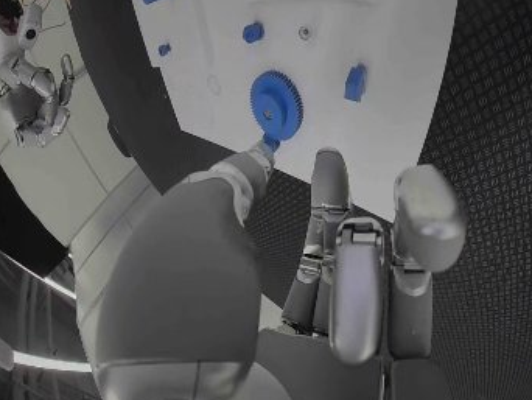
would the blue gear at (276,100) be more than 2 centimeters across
yep
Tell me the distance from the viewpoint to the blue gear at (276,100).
7.3 inches
